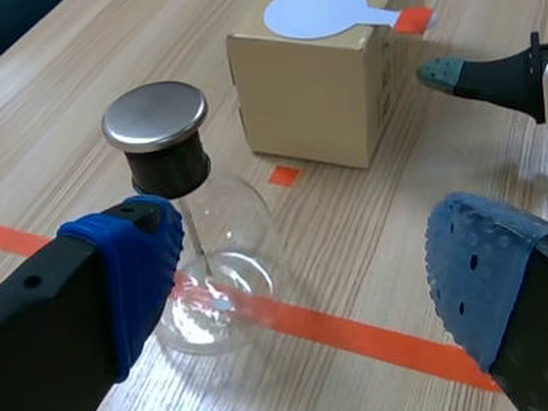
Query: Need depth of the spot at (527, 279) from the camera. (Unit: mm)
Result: 104 mm
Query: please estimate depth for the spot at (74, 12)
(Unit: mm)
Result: 694 mm
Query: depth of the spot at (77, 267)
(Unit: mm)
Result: 99 mm
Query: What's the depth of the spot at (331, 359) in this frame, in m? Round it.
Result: 0.34 m
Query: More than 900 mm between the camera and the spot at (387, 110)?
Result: No
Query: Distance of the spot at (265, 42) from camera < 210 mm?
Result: No
